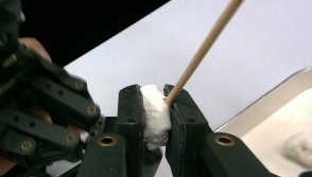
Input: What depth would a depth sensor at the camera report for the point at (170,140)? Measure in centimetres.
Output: 9.1
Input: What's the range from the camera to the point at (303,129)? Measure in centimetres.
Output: 18.7
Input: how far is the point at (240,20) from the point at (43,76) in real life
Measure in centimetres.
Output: 28.4
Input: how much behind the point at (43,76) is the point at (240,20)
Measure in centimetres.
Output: 19.1
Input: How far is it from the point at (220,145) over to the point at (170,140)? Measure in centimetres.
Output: 2.6
